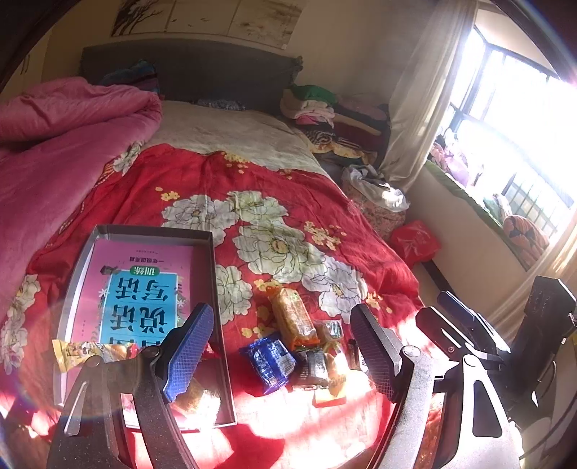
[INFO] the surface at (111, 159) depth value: 434 mm.
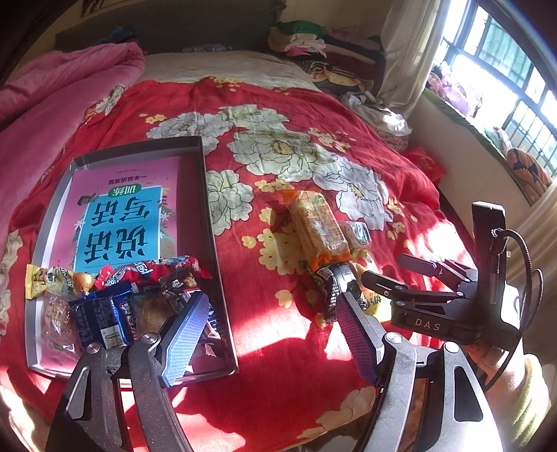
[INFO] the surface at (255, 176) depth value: 285 mm.
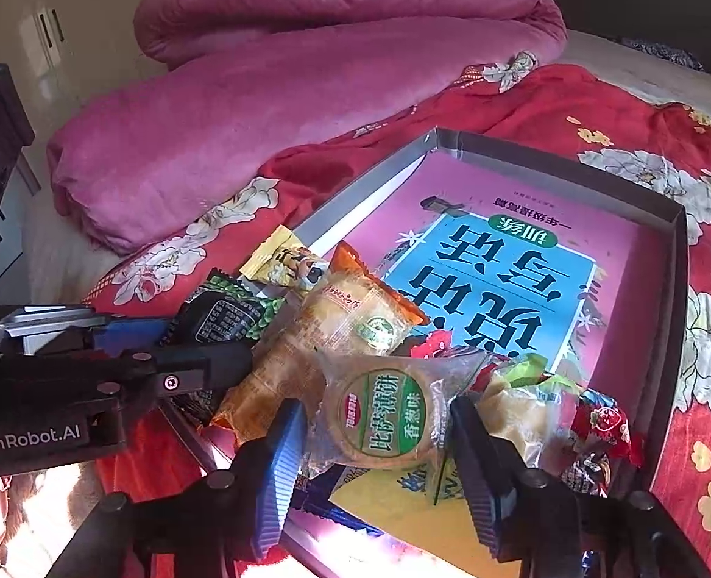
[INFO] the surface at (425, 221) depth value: 262 mm.
